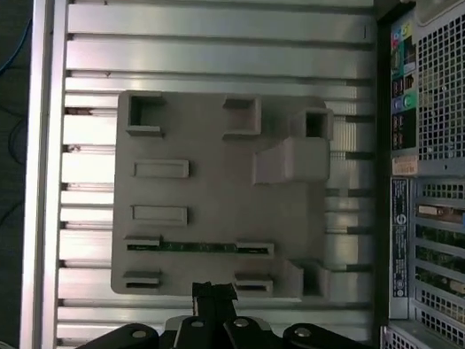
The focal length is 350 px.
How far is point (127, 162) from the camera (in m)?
0.358
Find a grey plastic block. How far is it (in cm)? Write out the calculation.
Location: (297, 159)
Edges: (290, 137), (290, 181)
Apparent span = 181 - 137 = 44 px
True span ~ 2.8 cm
Depth = focal length * true span / apparent span = 350 * 2.8 / 44 = 22.3 cm
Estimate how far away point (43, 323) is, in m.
0.358
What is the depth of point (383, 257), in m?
0.353
